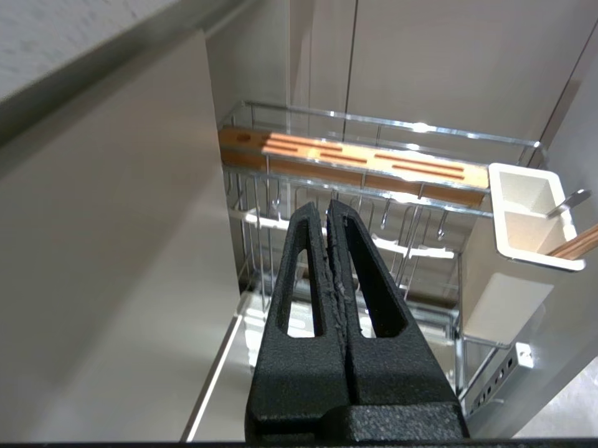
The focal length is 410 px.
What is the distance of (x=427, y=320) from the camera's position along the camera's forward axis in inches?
38.94

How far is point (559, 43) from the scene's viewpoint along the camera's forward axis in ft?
1.810

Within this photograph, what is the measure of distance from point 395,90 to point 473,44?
125 millimetres

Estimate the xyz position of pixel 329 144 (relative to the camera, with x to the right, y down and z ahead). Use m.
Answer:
(0.040, -0.108, 0.547)

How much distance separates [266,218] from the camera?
567 millimetres

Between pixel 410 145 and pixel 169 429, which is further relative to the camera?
pixel 410 145

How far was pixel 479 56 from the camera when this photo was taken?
1.925ft

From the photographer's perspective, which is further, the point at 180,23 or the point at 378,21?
the point at 378,21

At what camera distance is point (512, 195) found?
1.629 feet

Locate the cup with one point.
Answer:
[527,214]

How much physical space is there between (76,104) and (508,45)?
57.8 centimetres

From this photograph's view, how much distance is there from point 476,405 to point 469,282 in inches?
11.32

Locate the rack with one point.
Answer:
(378, 124)

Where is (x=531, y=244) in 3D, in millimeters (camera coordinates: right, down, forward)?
(257, 23, 450)

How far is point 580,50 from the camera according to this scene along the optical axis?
0.552 meters

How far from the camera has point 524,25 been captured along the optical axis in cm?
54.7

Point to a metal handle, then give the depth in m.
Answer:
(572, 200), 0.417 m

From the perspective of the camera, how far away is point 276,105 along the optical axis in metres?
0.644

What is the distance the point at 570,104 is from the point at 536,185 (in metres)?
0.202
